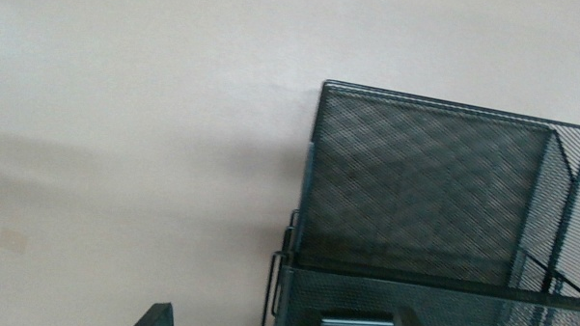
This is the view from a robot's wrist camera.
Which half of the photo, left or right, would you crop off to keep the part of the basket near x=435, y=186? left
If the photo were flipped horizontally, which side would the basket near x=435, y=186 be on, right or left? left
